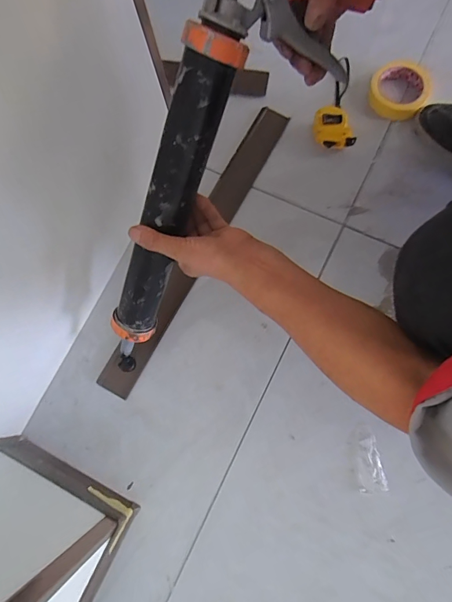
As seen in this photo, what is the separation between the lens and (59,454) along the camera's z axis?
0.60m

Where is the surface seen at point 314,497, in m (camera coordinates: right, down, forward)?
(0.132, 0.292, 0.570)

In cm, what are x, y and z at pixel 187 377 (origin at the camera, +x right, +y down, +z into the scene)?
(-6.3, 12.5, 62.6)

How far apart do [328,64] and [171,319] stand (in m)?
0.41

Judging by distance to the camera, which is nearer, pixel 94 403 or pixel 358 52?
pixel 94 403

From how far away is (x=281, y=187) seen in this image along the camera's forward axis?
0.69 metres

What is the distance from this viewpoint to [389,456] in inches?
22.36

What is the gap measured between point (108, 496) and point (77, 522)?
68 mm

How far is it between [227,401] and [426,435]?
369 millimetres

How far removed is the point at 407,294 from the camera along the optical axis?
0.30 m

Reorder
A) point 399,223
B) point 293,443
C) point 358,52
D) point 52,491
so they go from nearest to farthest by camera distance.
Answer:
1. point 52,491
2. point 293,443
3. point 399,223
4. point 358,52

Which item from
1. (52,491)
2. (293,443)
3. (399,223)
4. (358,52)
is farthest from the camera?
(358,52)

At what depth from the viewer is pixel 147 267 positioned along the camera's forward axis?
1.549 ft

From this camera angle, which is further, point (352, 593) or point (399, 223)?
point (399, 223)

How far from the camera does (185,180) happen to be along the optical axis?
1.341 ft

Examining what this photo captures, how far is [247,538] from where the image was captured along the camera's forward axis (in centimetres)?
56.4

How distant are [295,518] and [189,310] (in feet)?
1.16

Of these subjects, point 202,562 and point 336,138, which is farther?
point 336,138

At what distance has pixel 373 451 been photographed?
57.4 centimetres

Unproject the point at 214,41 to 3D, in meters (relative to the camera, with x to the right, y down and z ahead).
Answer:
(-0.010, -0.224, 0.330)

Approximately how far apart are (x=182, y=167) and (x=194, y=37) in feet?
0.37

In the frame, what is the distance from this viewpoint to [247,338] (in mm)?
632

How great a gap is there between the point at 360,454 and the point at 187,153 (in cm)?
48.8
